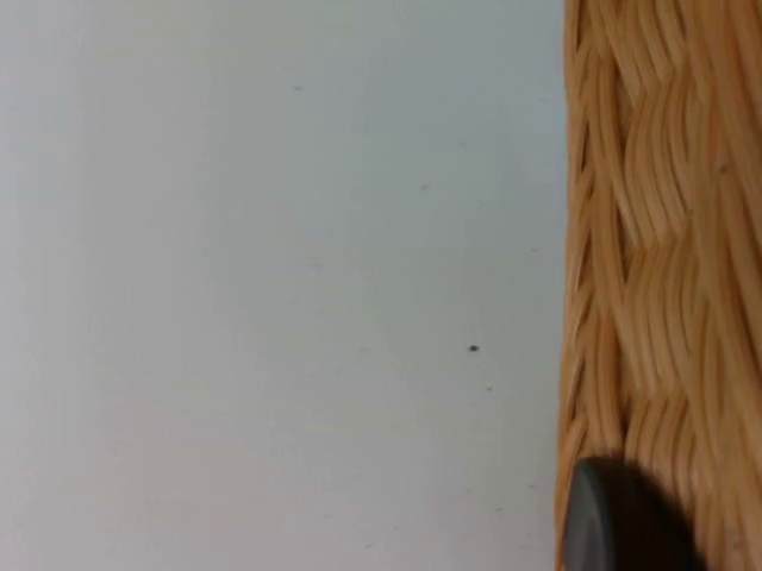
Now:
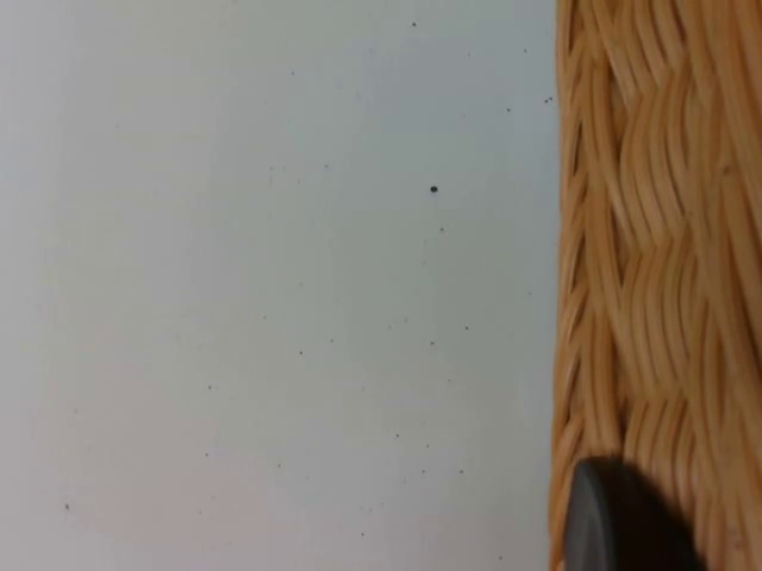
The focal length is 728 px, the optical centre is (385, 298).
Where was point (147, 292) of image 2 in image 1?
[194, 519]
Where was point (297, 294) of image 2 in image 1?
[342, 489]
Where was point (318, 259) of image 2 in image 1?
[359, 448]
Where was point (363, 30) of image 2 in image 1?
[377, 203]
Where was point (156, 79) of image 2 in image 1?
[181, 300]
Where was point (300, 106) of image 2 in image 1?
[324, 294]
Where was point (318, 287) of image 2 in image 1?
[363, 477]
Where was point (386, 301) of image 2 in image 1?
[433, 478]
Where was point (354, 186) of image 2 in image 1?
[386, 364]
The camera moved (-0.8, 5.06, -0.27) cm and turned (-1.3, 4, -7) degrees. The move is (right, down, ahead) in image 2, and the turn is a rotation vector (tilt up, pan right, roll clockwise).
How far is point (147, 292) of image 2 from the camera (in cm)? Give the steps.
Match in image 1: (194, 519)
Lens distortion: small
Without the rotation = (194, 519) rotated by (1.3, -4, 7) degrees = (115, 477)
Disparity in y = 477 - 292 = 185 px
Pixels from centre = 477 - 298 = 179 px
Depth = (focal length * move down - pixels from centre * move ahead) / disparity = (728 * 5.06 - 179 * (-0.27)) / 185 = (3683.68 - (-48.33)) / 185 = 3732.01 / 185 = 20.2 cm
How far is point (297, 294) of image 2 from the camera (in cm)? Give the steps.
Match in image 1: (342, 489)
Lens distortion: small
Without the rotation = (342, 489) rotated by (1.3, -4, 7) degrees = (269, 463)
Disparity in y = 463 - 294 = 169 px
Pixels from centre = 463 - 298 = 165 px
Depth = (focal length * move down - pixels from centre * move ahead) / disparity = (728 * 5.06 - 165 * (-0.27)) / 169 = (3683.68 - (-44.55)) / 169 = 3728.23 / 169 = 22.1 cm
